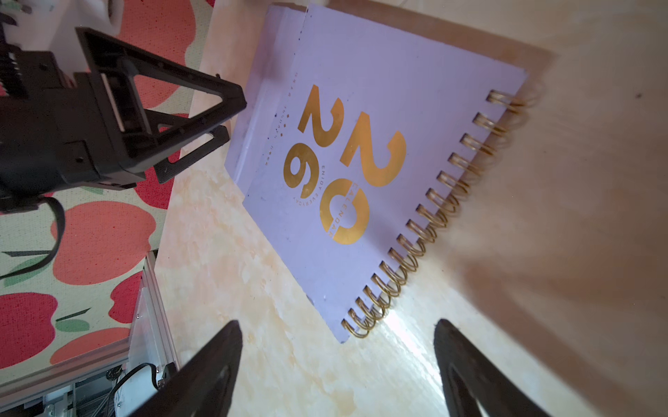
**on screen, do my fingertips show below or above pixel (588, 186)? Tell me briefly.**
In the shot, the fingertips are below pixel (588, 186).

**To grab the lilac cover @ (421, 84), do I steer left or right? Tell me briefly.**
Right, judging by the image.

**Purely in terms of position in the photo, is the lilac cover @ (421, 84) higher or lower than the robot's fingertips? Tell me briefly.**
The lilac cover @ (421, 84) is higher in the photo.

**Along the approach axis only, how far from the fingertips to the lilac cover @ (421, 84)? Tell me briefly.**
About 6.2 centimetres along the axis.

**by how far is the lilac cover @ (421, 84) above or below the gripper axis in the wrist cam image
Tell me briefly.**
About 8.5 centimetres up.

